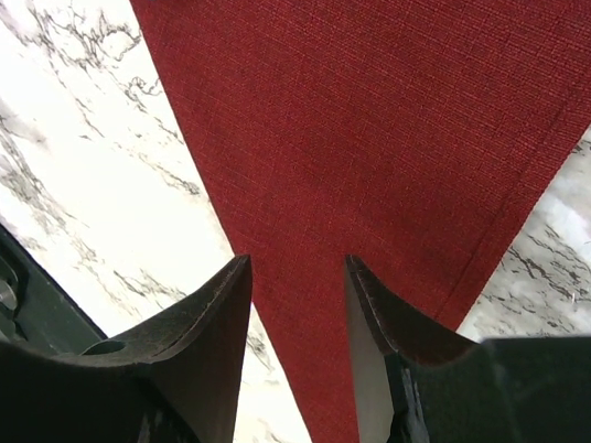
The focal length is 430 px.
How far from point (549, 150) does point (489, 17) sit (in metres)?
0.047

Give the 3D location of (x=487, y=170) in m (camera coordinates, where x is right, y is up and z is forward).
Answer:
(0.068, 0.018, 0.148)

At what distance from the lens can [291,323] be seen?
224 millimetres

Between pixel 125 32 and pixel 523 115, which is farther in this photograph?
pixel 125 32

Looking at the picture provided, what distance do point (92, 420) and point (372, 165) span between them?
0.461ft

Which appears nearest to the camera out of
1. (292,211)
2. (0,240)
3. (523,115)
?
(523,115)

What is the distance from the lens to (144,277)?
286 mm

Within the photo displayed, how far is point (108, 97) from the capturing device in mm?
246

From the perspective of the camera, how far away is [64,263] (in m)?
0.337

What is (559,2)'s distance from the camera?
0.121 meters

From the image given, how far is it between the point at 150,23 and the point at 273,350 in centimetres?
18.1

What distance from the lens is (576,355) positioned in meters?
0.032

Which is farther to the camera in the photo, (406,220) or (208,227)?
(208,227)

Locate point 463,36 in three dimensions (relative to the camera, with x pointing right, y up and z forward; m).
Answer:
(0.056, 0.061, 0.139)

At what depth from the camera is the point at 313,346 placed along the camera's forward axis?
0.222 meters

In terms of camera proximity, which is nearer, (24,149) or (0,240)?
(24,149)

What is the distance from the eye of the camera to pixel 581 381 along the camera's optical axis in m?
0.031

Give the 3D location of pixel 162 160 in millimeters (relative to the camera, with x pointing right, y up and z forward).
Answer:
(-73, 34, 239)

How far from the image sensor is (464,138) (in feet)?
0.490

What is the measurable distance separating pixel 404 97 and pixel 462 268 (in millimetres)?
69

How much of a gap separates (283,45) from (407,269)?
10.6 cm

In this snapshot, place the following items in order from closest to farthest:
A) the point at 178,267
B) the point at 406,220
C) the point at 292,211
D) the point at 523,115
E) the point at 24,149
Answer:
the point at 523,115 < the point at 406,220 < the point at 292,211 < the point at 178,267 < the point at 24,149

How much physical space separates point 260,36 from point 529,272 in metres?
0.141
